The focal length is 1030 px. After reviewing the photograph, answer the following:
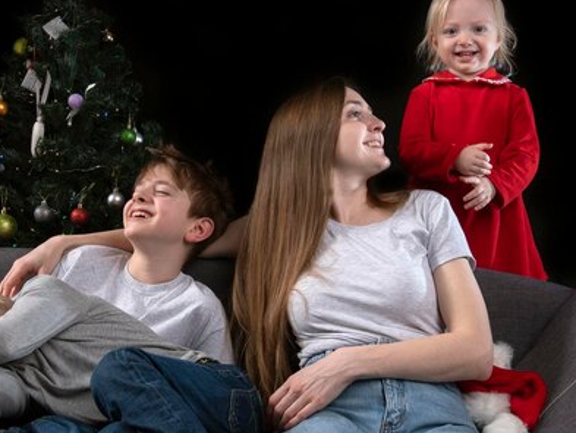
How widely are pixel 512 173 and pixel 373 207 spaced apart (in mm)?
694

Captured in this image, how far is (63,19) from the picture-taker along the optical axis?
3655 millimetres

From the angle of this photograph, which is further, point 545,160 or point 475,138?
point 545,160

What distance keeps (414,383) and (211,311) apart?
1.95 ft

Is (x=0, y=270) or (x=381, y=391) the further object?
(x=0, y=270)

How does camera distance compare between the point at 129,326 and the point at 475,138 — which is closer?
the point at 129,326

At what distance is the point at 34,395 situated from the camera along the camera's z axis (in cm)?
216

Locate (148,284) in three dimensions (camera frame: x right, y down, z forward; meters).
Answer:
(-0.35, 0.17, 2.62)

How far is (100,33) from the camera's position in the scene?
12.0ft

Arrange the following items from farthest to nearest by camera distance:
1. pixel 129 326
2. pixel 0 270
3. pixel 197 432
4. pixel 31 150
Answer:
1. pixel 31 150
2. pixel 0 270
3. pixel 129 326
4. pixel 197 432

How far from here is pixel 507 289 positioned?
2700 mm

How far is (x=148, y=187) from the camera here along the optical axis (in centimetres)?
264

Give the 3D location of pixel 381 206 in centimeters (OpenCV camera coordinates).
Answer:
(23, -3, 253)

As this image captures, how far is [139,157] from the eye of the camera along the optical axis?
3602mm

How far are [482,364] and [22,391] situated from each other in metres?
0.98

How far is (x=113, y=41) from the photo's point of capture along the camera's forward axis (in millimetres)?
3755

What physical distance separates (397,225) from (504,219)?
2.88ft

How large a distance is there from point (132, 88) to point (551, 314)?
5.75 feet

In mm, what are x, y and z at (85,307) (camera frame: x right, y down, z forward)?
(-440, 198, 2252)

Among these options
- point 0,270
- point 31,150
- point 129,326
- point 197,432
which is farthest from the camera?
point 31,150

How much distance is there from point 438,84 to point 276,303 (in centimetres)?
115

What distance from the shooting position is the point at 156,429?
1894mm

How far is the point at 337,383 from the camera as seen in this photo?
214cm
